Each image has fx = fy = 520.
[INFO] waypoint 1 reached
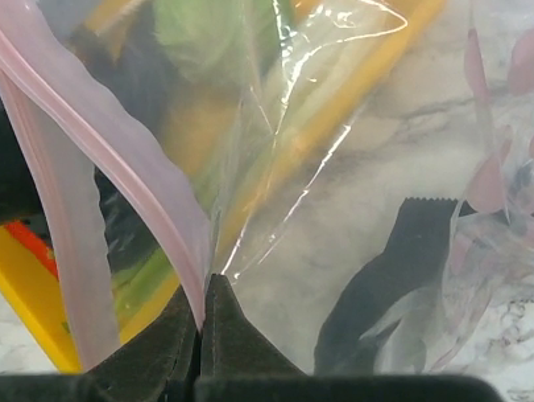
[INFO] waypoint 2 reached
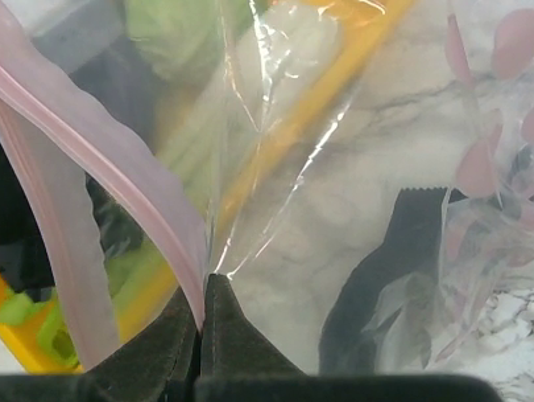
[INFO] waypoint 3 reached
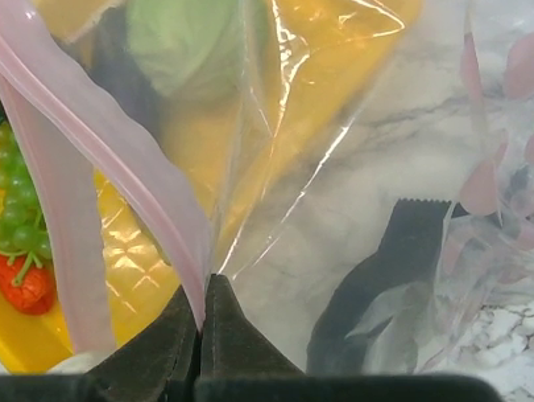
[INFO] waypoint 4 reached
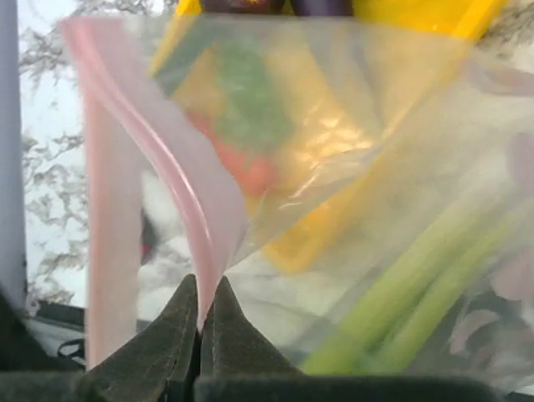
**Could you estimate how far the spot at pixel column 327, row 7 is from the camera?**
about 41.6 cm

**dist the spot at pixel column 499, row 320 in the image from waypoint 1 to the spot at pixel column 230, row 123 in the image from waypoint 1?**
about 22.6 cm

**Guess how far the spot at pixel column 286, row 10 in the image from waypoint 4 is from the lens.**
about 44.5 cm

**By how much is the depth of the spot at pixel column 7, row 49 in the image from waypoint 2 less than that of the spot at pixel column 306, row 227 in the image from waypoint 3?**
27.0 cm

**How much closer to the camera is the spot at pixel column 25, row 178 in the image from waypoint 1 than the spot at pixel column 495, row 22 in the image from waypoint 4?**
15.0 cm

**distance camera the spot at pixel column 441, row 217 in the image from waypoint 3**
about 35.9 cm

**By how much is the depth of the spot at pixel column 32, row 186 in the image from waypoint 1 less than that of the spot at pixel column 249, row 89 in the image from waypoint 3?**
13.8 cm

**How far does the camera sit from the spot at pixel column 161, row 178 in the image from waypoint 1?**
about 11.4 cm

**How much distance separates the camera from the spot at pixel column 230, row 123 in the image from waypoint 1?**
about 36.8 cm

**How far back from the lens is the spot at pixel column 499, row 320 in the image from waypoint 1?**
about 35.3 cm

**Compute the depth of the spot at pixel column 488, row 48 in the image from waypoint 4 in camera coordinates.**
about 39.3 cm

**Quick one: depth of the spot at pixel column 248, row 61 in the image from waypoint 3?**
about 38.1 cm

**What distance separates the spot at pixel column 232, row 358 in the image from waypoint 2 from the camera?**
about 8.5 cm

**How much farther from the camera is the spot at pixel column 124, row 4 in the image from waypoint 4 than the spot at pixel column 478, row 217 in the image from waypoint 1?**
26.6 cm

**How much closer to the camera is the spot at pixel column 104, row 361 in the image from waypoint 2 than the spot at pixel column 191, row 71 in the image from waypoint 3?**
27.5 cm

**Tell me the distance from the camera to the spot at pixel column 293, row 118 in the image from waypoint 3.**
about 37.8 cm

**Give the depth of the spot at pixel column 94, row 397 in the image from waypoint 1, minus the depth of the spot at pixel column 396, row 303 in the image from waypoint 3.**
-31.2 cm

